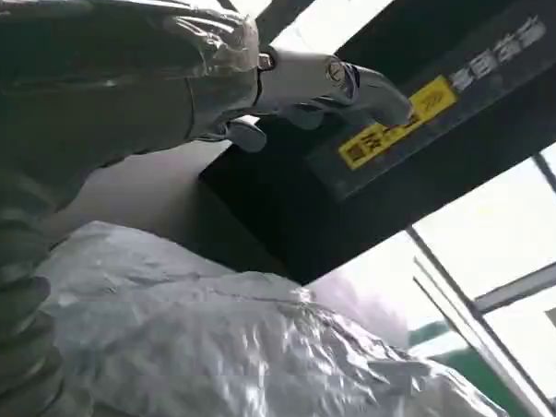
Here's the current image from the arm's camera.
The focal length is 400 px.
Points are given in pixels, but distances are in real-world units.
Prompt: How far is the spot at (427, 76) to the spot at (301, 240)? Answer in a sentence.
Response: The real-world distance between the spot at (427, 76) and the spot at (301, 240) is approximately 16.0cm.

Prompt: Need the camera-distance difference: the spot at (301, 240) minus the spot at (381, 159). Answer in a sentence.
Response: The camera's distance to the spot at (301, 240) is greater than its distance to the spot at (381, 159) by 5.1cm.

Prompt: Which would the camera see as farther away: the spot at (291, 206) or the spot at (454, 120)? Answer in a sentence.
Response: Given the spot at (291, 206) and the spot at (454, 120), the farther one from the lens is the spot at (291, 206).

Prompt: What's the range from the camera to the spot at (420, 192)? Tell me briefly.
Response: The depth of the spot at (420, 192) is 28.0cm.

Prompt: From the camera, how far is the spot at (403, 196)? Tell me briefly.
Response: From the lens, the spot at (403, 196) is about 28.6cm away.

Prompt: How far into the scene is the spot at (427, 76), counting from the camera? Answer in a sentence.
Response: The z-distance from the camera to the spot at (427, 76) is 24.9cm.

